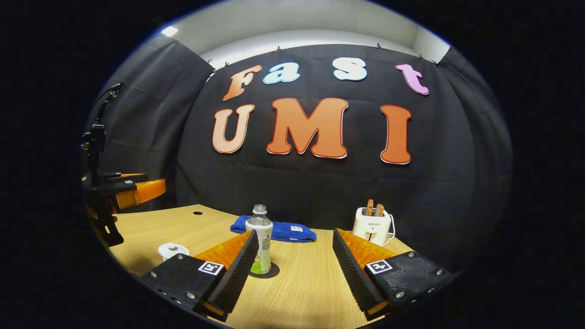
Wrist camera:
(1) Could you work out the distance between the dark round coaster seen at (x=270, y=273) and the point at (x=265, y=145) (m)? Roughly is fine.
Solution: ~0.58 m
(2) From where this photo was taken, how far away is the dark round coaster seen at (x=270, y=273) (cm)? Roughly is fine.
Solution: ~28 cm
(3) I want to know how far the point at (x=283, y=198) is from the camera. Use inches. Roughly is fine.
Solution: ~25 in
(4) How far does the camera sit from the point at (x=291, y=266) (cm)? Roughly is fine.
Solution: ~32 cm
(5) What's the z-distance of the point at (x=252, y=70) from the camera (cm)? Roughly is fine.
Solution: ~80 cm
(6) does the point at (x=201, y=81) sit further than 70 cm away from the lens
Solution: Yep
